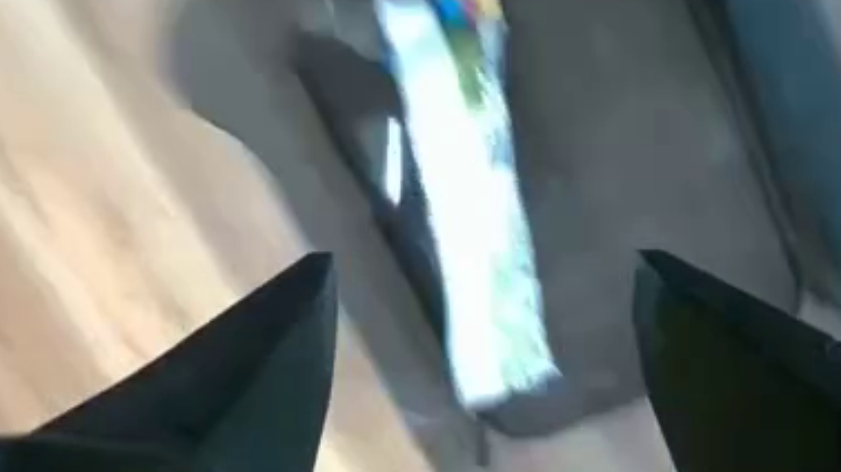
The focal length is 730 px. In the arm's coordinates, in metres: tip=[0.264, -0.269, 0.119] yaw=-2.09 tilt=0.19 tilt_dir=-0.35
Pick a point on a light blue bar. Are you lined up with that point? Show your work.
Light blue bar: pixel (459, 199)
Going straight down, the gripper lands at: (463, 159)
Offset right in the picture ≈ 0.000 m
Offset up in the picture ≈ -0.012 m
Picture right, in the arm's axes = (cos(yaw), sin(yaw)) = (cos(-2.09), sin(-2.09)) = (-0.496, -0.868)
Picture up, in the arm's axes = (-sin(yaw), cos(yaw)) = (0.868, -0.496)
Move = offset right × picture right + offset up × picture up = 0.000 × (-0.496, -0.868) + (-0.012) × (0.868, -0.496) = (-0.010, 0.006) m
New position = tip + move = (0.264, -0.269) + (-0.010, 0.006) = (0.254, -0.263) m
Length of the move = √((-0.010)² + 0.006²) = 0.012 m
Lined up (within 0.02 m)? 0.012 < 0.02, so yes
